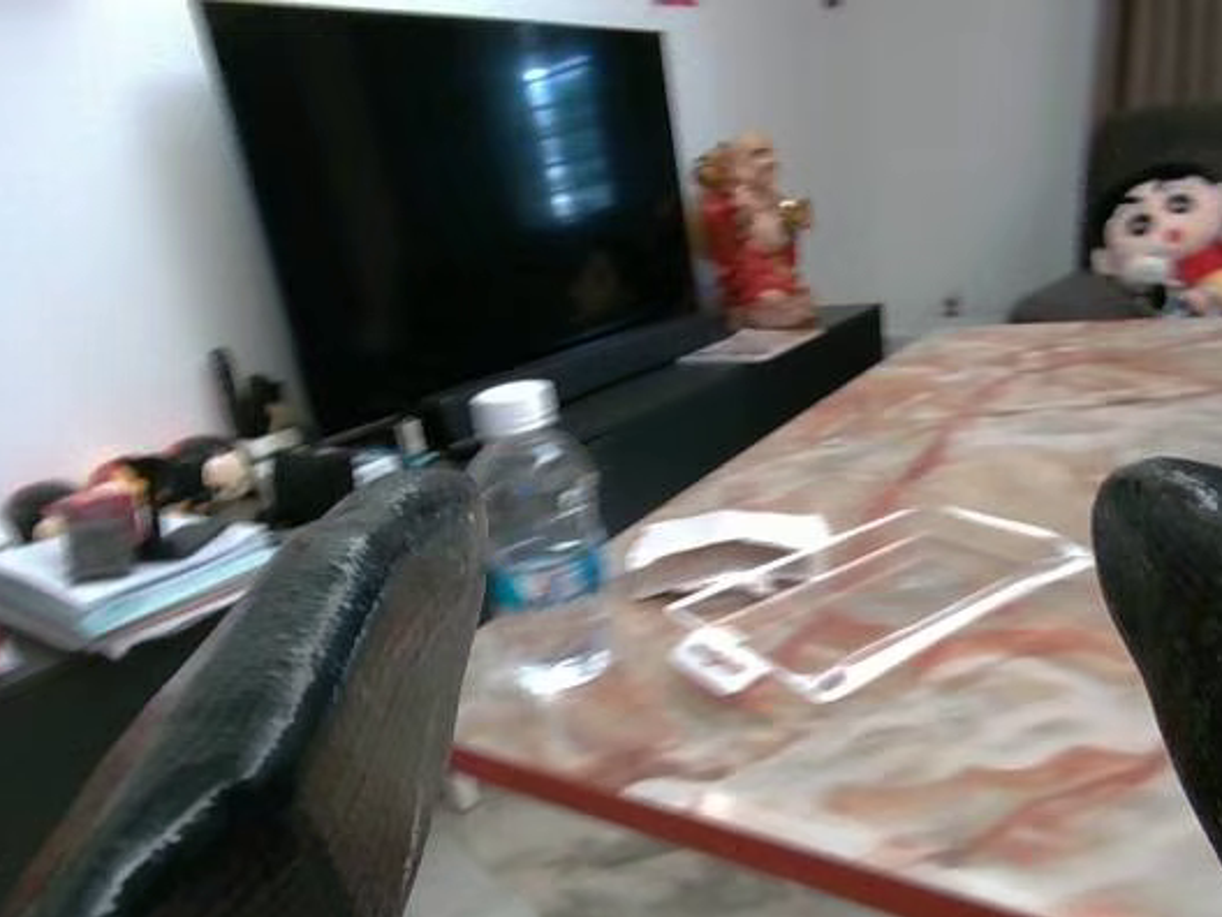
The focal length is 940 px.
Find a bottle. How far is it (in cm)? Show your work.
Position in the image: (538, 545)
Opposite edges: (519, 380), (565, 687)
Span in the image = sqrt((565 - 519)^2 + (687 - 380)^2) = 310 px
True span ≈ 13.4 cm
Depth = focal length * true span / span in the image = 940 * 13.4 / 310 = 40.6 cm
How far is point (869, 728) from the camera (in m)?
0.355
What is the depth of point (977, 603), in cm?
43.0
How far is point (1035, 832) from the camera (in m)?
0.293
